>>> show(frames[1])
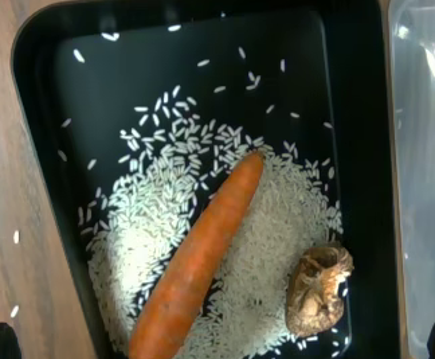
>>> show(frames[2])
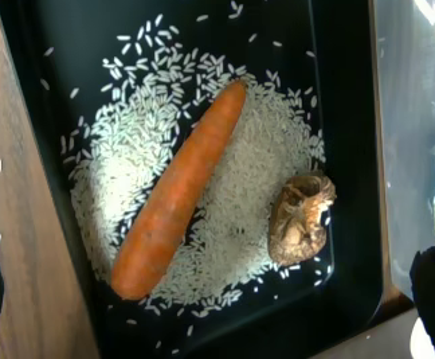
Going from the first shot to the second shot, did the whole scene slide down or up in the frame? Up
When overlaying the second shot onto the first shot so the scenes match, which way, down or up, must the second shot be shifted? Down
